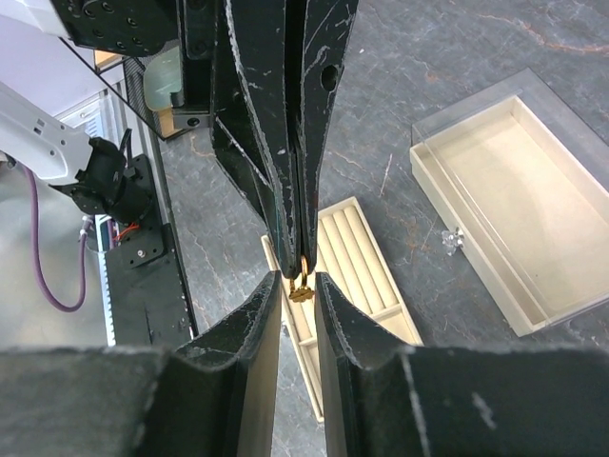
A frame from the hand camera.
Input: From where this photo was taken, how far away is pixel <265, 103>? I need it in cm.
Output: 13.6 cm
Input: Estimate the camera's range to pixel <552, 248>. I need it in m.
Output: 0.372 m
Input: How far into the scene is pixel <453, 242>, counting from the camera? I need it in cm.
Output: 39.5 cm
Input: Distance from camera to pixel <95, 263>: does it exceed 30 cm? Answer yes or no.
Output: Yes
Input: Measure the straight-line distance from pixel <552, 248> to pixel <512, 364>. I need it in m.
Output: 0.411 m
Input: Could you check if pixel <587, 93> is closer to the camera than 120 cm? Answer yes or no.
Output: Yes
